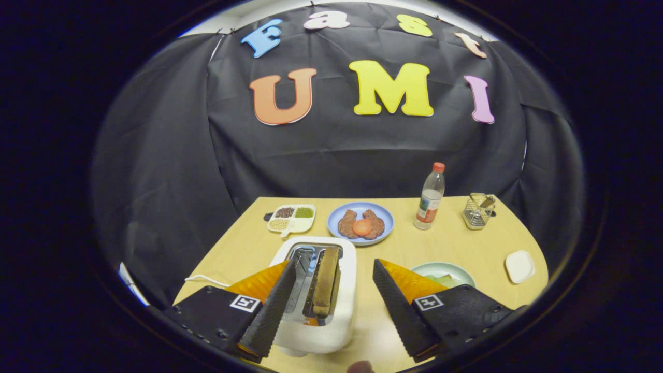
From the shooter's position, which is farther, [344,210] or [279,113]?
[279,113]

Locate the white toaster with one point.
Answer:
(318, 300)

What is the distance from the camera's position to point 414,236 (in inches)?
18.00

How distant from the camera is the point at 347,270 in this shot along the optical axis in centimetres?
19.6

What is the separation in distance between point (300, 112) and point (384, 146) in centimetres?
41.7

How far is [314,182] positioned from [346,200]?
21.5 centimetres

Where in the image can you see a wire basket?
[478, 211]

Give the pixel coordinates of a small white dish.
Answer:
(520,266)

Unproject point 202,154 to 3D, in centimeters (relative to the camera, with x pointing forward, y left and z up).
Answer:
(62.4, 68.1, 20.6)

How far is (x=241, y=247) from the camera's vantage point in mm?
443

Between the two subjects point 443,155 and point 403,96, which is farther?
point 443,155

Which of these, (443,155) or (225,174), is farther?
(225,174)

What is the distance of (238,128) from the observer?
666 mm

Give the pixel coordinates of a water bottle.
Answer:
[430, 196]

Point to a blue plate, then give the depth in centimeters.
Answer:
(361, 223), 49.8 centimeters

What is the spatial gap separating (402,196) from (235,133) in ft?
2.994

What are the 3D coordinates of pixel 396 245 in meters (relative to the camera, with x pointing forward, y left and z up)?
(0.432, -0.172, -0.186)

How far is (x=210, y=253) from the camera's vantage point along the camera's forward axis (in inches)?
15.79

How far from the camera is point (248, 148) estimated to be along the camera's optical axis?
71.9 cm

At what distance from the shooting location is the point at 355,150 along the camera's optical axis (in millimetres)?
721

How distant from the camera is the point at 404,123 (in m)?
0.646

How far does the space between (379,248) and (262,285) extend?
40.1 centimetres

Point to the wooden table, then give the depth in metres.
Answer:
(456, 243), 0.384 metres
